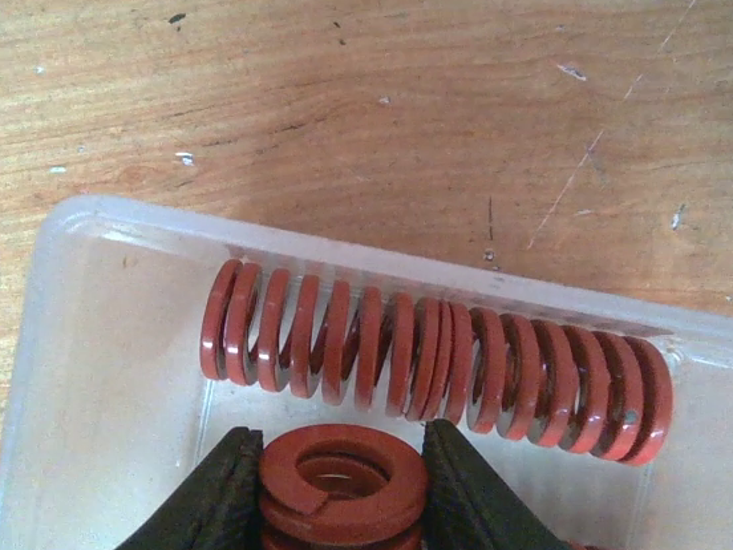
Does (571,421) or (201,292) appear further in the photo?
(201,292)

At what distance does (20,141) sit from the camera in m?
0.142

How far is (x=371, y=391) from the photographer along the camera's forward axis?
10.9 cm

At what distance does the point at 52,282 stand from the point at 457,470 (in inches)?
2.52

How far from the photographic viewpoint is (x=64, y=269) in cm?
7.4

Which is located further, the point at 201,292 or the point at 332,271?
the point at 201,292

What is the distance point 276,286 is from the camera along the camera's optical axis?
0.113m

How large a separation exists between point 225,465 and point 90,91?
0.120 metres

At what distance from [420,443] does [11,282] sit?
126 mm

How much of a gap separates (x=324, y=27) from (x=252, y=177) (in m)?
0.046

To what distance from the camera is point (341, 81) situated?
14.1cm

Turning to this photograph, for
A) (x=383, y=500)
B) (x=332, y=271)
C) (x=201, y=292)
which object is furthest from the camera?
(x=201, y=292)

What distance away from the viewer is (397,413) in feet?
0.374

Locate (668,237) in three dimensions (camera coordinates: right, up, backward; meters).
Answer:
(0.082, 0.010, -0.143)

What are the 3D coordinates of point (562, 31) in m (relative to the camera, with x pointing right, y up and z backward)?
(0.053, 0.066, -0.141)

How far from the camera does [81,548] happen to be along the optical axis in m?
0.093

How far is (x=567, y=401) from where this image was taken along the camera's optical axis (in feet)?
0.365
